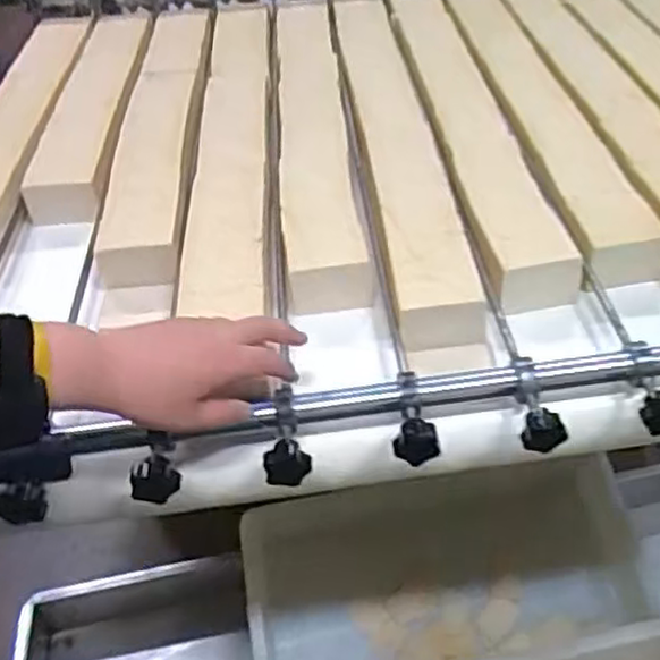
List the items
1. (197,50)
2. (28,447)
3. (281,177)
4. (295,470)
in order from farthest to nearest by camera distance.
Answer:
(197,50), (281,177), (295,470), (28,447)

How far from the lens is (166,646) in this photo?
1540 mm

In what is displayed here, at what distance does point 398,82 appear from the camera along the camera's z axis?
1046 mm

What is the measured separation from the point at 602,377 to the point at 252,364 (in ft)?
0.939

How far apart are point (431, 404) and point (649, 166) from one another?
447 mm

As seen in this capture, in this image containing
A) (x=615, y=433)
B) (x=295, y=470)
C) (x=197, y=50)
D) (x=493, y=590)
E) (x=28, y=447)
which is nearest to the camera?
(x=28, y=447)

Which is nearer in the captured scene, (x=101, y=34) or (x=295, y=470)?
(x=295, y=470)

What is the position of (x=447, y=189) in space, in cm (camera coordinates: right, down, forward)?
(12.6, -15.1, 84.1)

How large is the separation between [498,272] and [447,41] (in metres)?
0.544

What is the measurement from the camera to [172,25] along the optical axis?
1.180 meters

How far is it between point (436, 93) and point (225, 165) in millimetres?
341

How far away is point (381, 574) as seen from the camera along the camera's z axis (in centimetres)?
146.6

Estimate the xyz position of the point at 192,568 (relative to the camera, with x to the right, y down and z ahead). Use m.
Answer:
(-0.251, 0.437, 1.533)

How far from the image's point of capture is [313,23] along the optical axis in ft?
3.881

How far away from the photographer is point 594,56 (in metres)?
0.998

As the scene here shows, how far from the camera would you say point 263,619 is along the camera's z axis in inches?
57.10

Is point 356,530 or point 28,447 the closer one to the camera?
point 28,447

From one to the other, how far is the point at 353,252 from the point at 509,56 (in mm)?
533

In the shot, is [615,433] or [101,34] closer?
[615,433]

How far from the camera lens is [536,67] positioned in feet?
3.343

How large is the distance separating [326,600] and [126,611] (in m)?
0.373

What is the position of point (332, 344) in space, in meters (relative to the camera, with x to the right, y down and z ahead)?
(0.003, 0.012, 0.731)

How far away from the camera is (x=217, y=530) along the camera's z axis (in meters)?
1.836
